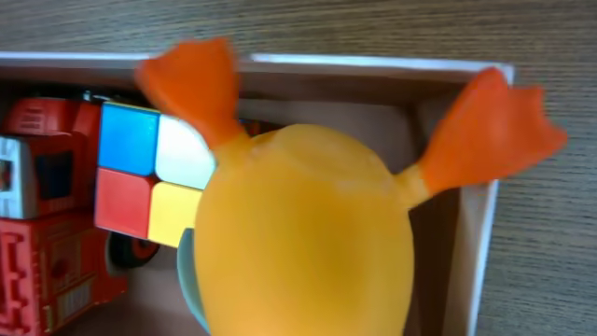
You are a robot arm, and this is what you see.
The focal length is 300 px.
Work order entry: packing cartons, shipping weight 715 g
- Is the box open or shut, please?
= The box is open at the top.
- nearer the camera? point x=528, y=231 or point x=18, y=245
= point x=18, y=245
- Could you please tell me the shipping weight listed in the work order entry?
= The listed shipping weight is 715 g.
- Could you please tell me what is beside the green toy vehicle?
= The toy vehicle is red, with a multicoloured block beside it.
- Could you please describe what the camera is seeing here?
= The camera looks down at a pale-rimmed box resting on a dark, wood-grained surface. A blurry yellow-orange object with two orange, webbed-foot-like ends is close to the camera, in front of the box. Inside the box there are also a red toy vehicle and a block with coloured squares.
